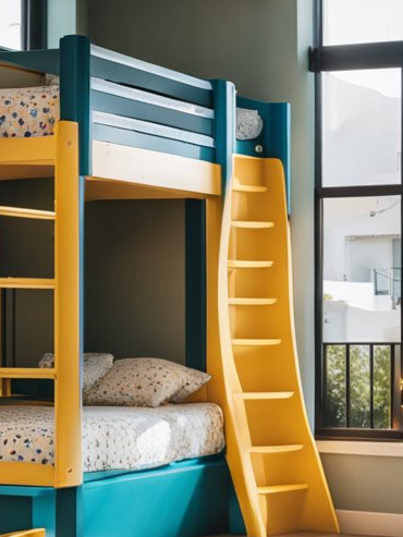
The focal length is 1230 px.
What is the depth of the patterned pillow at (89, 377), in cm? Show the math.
Edges: (38, 365), (113, 365)
Real size: about 39.2 cm
Apparent size = 113 - 38 = 75 px
Depth = focal length * real size / apparent size = 1230 * 39.2 / 75 = 642.9 cm
